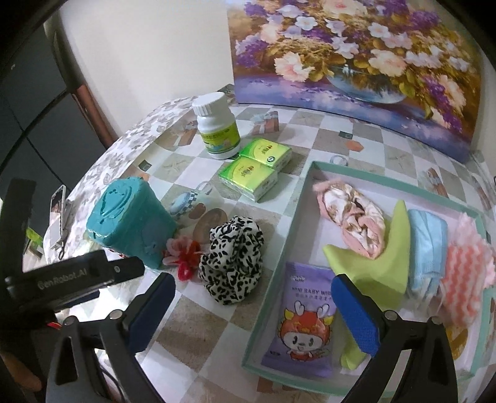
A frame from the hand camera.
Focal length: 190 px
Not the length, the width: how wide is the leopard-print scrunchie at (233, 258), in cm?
about 5.9 cm

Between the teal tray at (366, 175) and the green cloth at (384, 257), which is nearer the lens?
the green cloth

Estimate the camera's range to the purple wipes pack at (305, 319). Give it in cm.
about 13.6 cm

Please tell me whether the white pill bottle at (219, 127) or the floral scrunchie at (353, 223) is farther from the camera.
the white pill bottle

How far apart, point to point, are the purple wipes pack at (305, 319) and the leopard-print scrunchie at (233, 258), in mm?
about 83 mm

